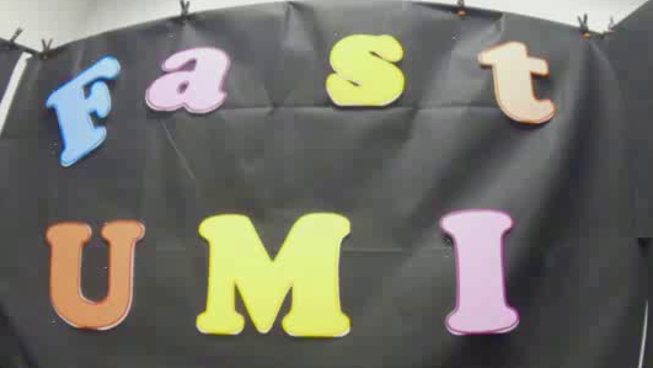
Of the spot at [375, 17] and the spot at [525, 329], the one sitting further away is the spot at [375, 17].
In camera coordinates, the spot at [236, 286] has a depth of 86.6 centimeters.
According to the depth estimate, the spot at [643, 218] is 74.0 centimeters from the camera.
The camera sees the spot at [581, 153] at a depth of 85.5 centimeters.
